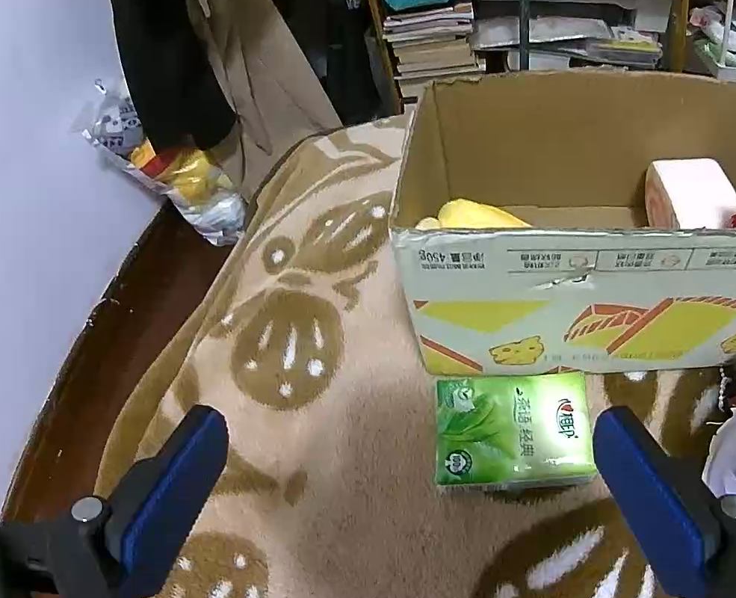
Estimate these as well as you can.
What is the depth value of the green tissue pack at (512,429)? Answer in m. Digits only. 0.20
What's the camera's distance to the open cardboard box at (635,272)? Answer in m. Digits only. 0.16
Depth to the surface at (297,575), please. Answer in m. Digits only. 0.22
How far is the open cardboard box at (635,272) from the pink roll-shaped plush at (691,193)? Answer in m. Digits only. 0.12
closer one? the surface at (504,485) / the pink roll-shaped plush at (691,193) surface at (504,485)
Estimate the camera's range to the surface at (552,463). Answer in m. Digits only. 0.18
What distance is the surface at (613,334) from the camera at? Answer in m. Digits only. 0.20
What's the camera's distance to the surface at (554,545)? Answer in m. Digits only. 0.19
